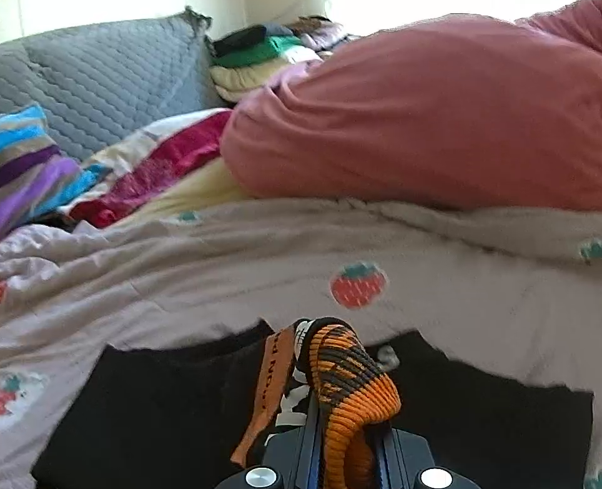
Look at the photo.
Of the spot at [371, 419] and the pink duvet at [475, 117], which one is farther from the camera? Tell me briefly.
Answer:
The farther one is the pink duvet at [475, 117].
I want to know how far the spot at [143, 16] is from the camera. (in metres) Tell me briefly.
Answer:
About 1.548 m.
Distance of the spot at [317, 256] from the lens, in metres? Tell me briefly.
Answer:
About 0.453 m.
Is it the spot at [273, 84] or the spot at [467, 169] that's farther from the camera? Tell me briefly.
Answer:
The spot at [273, 84] is the more distant one.
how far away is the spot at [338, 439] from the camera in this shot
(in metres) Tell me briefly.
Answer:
Roughly 0.082 m.
